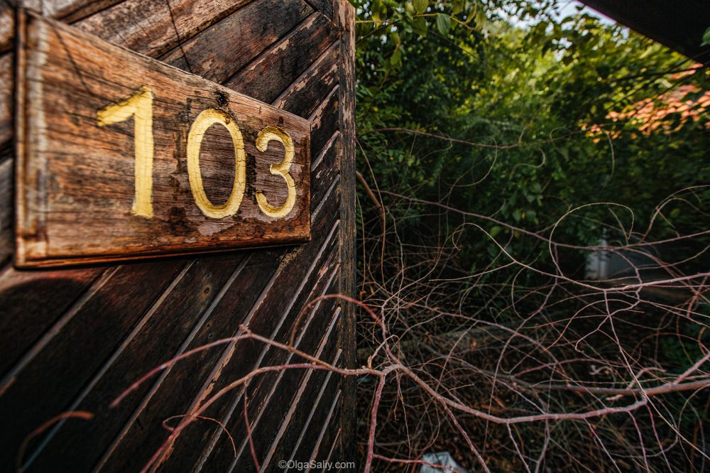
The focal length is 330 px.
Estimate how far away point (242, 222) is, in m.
0.325
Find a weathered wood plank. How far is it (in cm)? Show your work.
Pixel: (109, 170)
Opposite edges: (24, 128), (307, 202)
Span in pixels = √((307 − 24)² + (202 − 128)²) = 293 px
Physical span ≈ 22.3 cm
Depth = focal length × physical span / span in pixels = 330 × 22.3 / 293 = 25.1 cm
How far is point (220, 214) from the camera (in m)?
0.305
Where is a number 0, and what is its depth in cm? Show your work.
Pixel: (194, 164)
Opposite edges: (210, 109), (220, 218)
Span in pixels = √((220 − 210)² + (218 − 109)²) = 109 px
Physical span ≈ 10.1 cm
Depth = focal length × physical span / span in pixels = 330 × 10.1 / 109 = 30.6 cm
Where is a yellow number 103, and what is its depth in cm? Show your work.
Pixel: (193, 147)
Opposite edges: (99, 124), (295, 189)
Span in pixels = √((295 − 99)² + (189 − 124)²) = 206 px
Physical span ≈ 18.2 cm
Depth = focal length × physical span / span in pixels = 330 × 18.2 / 206 = 29.2 cm
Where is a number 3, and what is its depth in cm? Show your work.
Pixel: (277, 171)
Opposite edges: (275, 126), (280, 217)
Span in pixels = √((280 − 275)² + (217 − 126)²) = 91 px
Physical span ≈ 10.2 cm
Depth = focal length × physical span / span in pixels = 330 × 10.2 / 91 = 37.0 cm
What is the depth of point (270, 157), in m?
0.355
